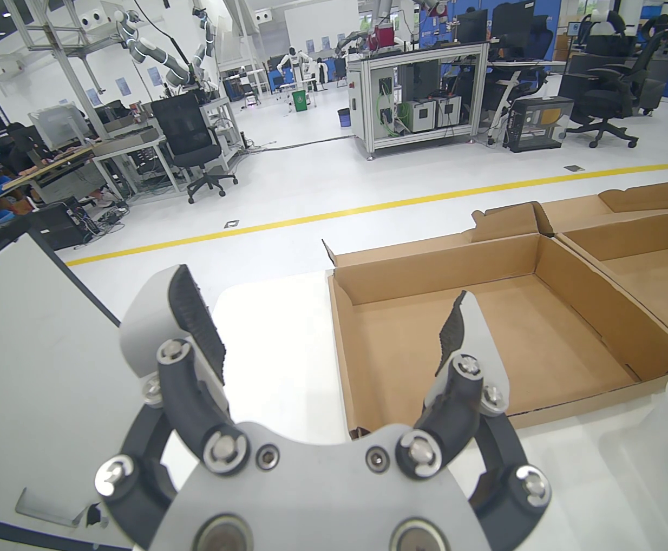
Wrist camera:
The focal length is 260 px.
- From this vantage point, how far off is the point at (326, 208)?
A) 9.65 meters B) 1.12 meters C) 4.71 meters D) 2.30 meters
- D) 2.30 meters
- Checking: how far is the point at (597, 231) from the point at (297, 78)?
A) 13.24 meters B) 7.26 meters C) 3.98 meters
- B) 7.26 meters
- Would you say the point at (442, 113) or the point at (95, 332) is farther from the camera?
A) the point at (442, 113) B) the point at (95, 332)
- A) the point at (442, 113)
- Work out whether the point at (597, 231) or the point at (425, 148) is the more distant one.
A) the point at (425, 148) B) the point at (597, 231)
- A) the point at (425, 148)
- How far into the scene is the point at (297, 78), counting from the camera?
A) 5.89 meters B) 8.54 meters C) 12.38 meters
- A) 5.89 meters
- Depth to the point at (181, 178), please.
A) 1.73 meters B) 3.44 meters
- B) 3.44 meters
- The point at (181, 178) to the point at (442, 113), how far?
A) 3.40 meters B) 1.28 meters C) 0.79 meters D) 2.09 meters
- A) 3.40 meters
